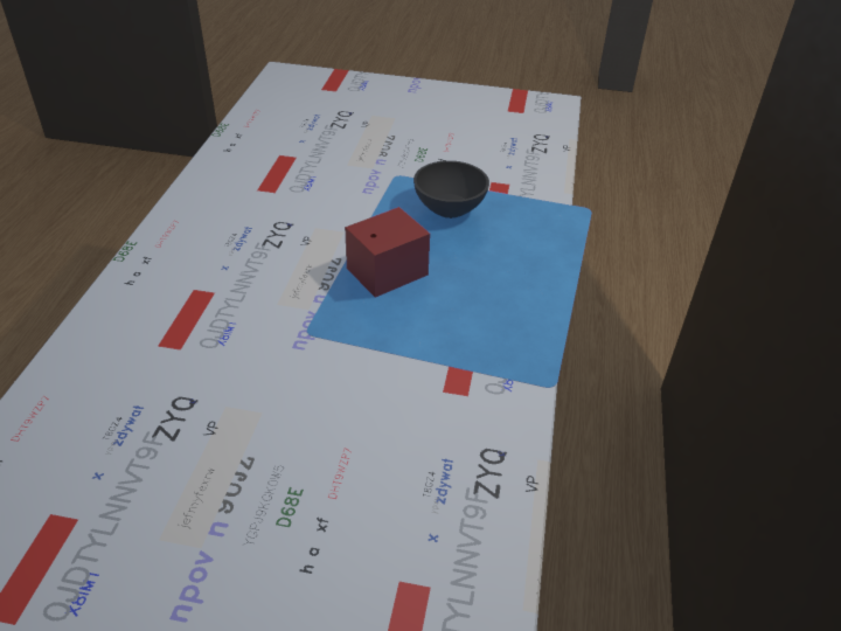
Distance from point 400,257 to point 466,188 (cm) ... 21.5 centimetres
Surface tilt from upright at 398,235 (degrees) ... 90°
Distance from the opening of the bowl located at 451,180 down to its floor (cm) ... 3.9 centimetres
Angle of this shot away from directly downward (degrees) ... 48°
